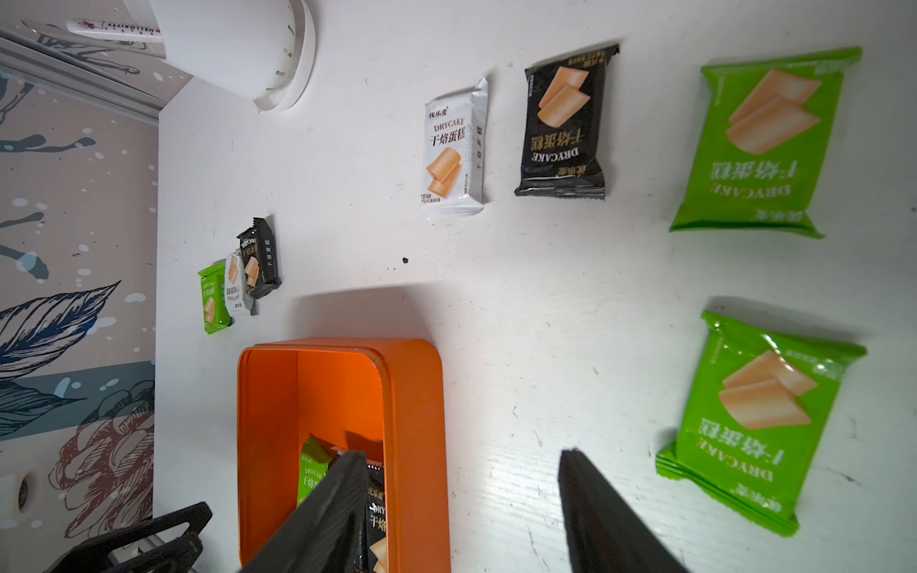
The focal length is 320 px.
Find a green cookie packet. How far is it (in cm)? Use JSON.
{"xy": [313, 456], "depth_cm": 28.3}
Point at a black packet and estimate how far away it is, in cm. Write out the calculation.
Position in the image: (561, 170)
Edge pixels: (526, 116), (600, 122)
Apparent span = √((600 − 526)² + (122 − 116)²) = 74 px
Actual span ≈ 4.3 cm
Distance = focal length × actual span ÷ apparent span = 320 × 4.3 ÷ 74 = 18.6 cm
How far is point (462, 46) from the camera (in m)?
0.241
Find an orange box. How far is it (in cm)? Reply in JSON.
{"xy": [351, 390], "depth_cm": 29.0}
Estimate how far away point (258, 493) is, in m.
0.295
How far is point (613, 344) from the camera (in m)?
0.181
